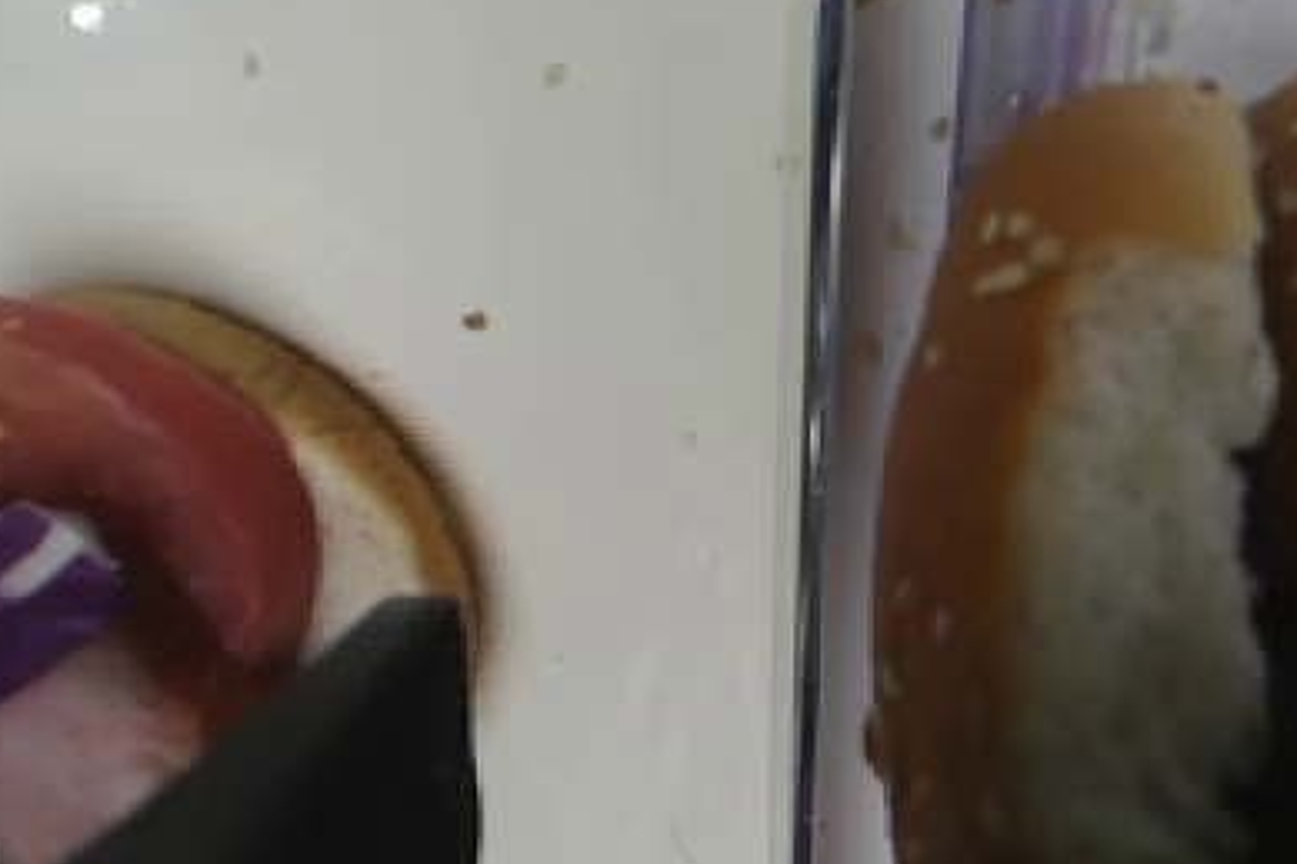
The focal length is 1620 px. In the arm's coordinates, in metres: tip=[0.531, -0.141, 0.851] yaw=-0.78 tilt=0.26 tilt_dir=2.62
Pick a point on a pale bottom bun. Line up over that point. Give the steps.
Pale bottom bun: pixel (1071, 712)
Spot straight below the gripper: (1003, 287)
Offset right in the picture ≈ 0.018 m
Offset up in the picture ≈ 0.018 m (as if seen from straight overhead; perspective puts the point's pixel below the landing spot)
Picture right, in the arm's axes = (cos(yaw), sin(yaw)) = (cos(-0.78), sin(-0.78)) = (0.711, -0.703)
Picture up, in the arm's axes = (-sin(yaw), cos(yaw)) = (0.703, 0.711)
Move = offset right * picture right + offset up * picture up = 0.018 * (0.711, -0.703) + 0.018 * (0.703, 0.711) = (0.025, 0.000) m
Goal = tip + move = (0.531, -0.141) + (0.025, 0.000) = (0.556, -0.141) m
Distance to move = sqrt(0.025^2 + 0.000^2) = 0.025 m
Lined up before the move (within 0.02 m)? 0.025 >= 0.02, so no
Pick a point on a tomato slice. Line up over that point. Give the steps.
Tomato slice: pixel (5, 398)
Spot straight below the gripper: (1003, 287)
Offset right in the picture ≈ -0.112 m
Offset up in the picture ≈ -0.014 m
Picture right, in the arm's axes = (cos(yaw), sin(yaw)) = (cos(-0.78), sin(-0.78)) = (0.711, -0.703)
Picture up, in the arm's axes = (-sin(yaw), cos(yaw)) = (0.703, 0.711)
Move = offset right * picture right + offset up * picture up = -0.112 * (0.711, -0.703) + (-0.014) * (0.703, 0.711) = (-0.089, 0.069) m
Goal = tip + move = (0.531, -0.141) + (-0.089, 0.069) = (0.442, -0.072) m
Distance to move = sqrt((-0.089)^2 + 0.069^2) = 0.113 m
Lined up before the move (within 0.02 m)? 0.113 >= 0.02, so no
